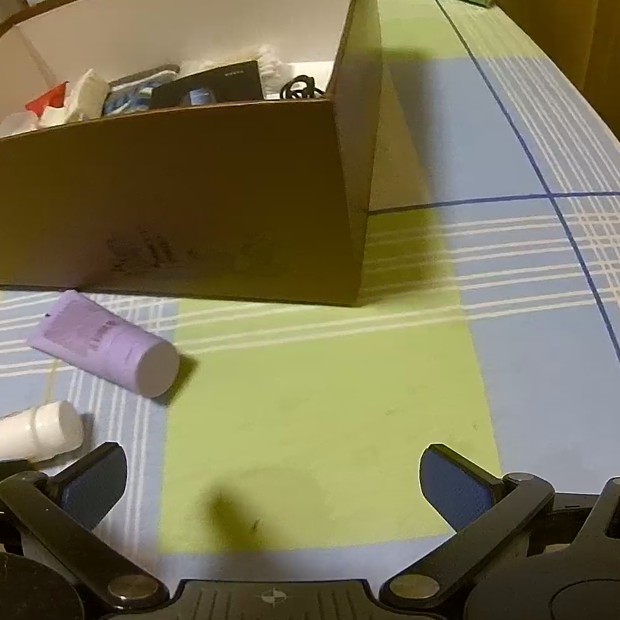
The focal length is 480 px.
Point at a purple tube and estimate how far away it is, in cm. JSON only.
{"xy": [83, 334], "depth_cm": 23.2}
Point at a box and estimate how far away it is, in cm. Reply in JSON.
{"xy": [243, 198], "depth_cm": 18.0}
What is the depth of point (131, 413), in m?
0.228
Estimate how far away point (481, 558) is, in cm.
6.2
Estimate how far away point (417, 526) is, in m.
0.173
